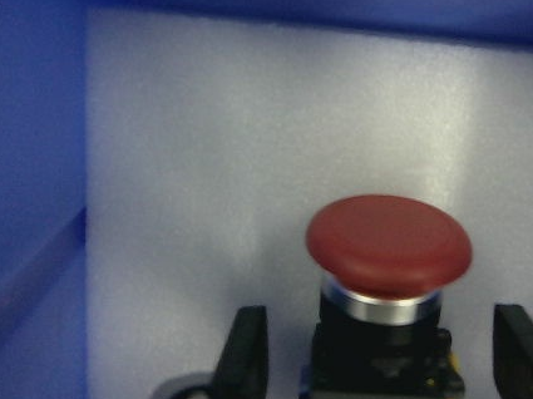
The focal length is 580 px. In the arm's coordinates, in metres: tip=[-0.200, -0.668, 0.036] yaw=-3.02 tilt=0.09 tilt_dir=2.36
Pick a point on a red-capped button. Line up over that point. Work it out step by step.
Red-capped button: at (390, 247)
Where the gripper would land: (379, 335)
Error right in the image ≈ 0.000 m
Error up in the image ≈ 0.035 m
Image right, in the arm's axes = (cos(yaw), sin(yaw)) = (cos(-3.02), sin(-3.02)) = (-0.993, -0.121)
Image up, in the arm's axes = (-sin(yaw), cos(yaw)) = (0.121, -0.993)
Move = error right · image right + error up · image up = 0.000 · (-0.993, -0.121) + 0.035 · (0.121, -0.993) = (0.004, -0.035) m
New position = tip + move = (-0.200, -0.668) + (0.004, -0.035) = (-0.196, -0.703) m
Length of the move = √(0.004² + (-0.035)²) = 0.035 m
Lined up to begin with (within 0.02 m)? 0.035 ≥ 0.02, so no
